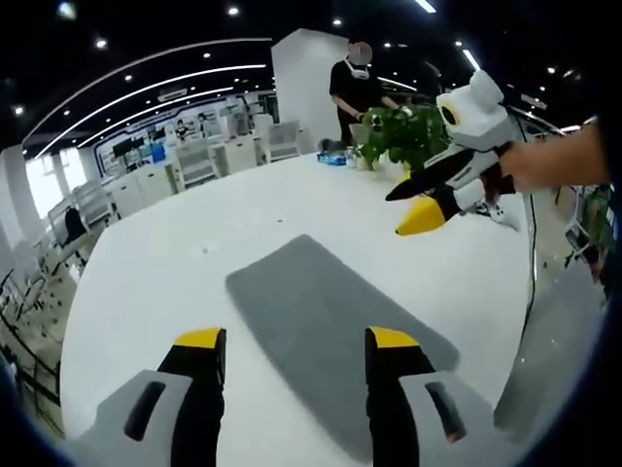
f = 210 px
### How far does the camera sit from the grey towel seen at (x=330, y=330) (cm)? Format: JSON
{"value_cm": 26.6}

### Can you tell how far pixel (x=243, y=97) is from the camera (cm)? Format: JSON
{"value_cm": 483.3}

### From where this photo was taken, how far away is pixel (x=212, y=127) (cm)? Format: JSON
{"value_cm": 473.4}

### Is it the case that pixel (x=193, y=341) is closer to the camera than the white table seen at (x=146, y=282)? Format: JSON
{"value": true}

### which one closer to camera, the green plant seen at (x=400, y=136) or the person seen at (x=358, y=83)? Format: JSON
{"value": "green plant"}

